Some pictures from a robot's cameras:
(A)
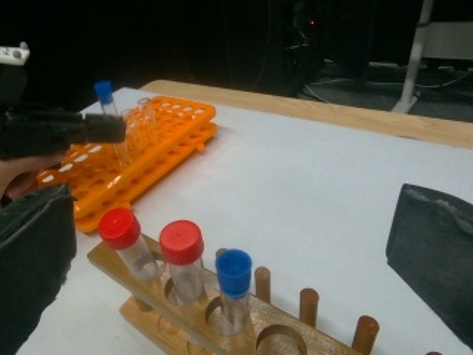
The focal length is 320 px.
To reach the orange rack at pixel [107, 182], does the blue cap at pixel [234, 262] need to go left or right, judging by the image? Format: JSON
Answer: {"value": "left"}
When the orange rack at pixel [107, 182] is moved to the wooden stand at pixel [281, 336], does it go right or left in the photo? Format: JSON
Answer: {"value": "right"}
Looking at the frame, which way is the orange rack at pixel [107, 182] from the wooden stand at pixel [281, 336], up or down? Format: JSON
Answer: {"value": "up"}
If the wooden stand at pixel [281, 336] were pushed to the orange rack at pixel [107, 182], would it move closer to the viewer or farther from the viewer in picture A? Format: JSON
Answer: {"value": "farther"}
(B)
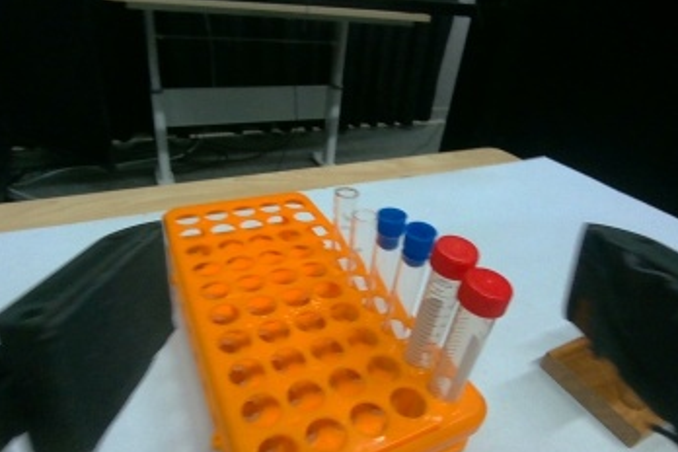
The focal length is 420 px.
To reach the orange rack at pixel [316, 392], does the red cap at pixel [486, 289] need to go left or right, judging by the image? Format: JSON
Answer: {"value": "left"}
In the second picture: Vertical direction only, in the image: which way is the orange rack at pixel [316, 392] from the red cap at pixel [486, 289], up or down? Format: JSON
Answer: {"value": "down"}
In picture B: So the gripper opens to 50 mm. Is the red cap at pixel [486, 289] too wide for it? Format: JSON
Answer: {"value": false}
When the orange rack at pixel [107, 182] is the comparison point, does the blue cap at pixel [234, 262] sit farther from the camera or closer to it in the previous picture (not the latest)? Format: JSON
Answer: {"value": "closer"}
